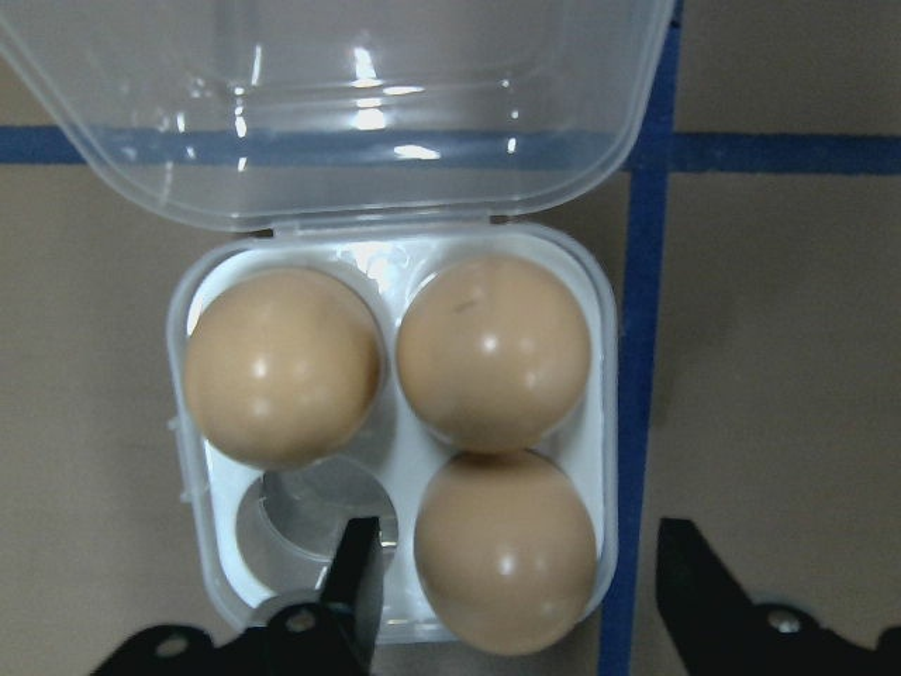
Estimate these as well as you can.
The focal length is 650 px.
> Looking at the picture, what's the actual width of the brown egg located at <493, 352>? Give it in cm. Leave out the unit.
3.8
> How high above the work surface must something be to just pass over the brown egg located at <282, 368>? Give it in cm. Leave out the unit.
6.1
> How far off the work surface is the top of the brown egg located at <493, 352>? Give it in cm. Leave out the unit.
6.1
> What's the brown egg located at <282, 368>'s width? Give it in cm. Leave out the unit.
3.8
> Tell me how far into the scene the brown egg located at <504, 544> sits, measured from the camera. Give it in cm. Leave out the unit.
13.4
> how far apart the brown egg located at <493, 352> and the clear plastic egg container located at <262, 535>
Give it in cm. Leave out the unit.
9.2
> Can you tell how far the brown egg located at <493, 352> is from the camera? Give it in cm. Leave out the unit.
12.1
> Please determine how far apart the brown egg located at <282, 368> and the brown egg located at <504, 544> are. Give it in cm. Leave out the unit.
5.7
